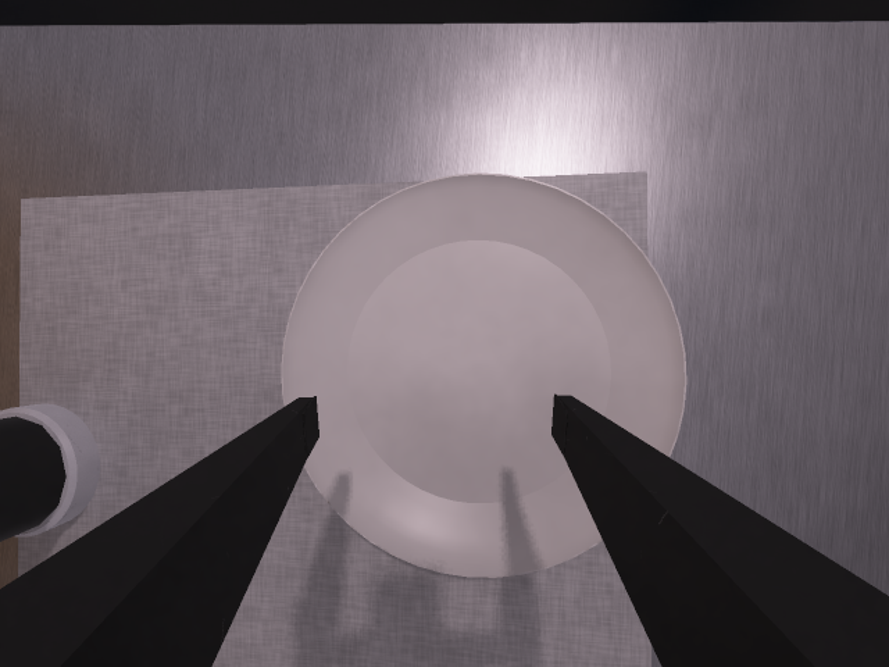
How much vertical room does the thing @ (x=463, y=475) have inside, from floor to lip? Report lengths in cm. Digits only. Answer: 2.2
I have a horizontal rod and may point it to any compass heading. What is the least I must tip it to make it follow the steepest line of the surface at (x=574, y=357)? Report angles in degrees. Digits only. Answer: 0
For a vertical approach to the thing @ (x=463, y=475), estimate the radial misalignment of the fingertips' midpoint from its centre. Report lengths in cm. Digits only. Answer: 1.3
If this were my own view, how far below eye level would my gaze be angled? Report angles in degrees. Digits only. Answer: 84
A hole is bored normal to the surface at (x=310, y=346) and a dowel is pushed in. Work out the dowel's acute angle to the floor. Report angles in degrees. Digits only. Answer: 58
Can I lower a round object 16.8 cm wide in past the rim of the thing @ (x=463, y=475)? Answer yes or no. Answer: yes
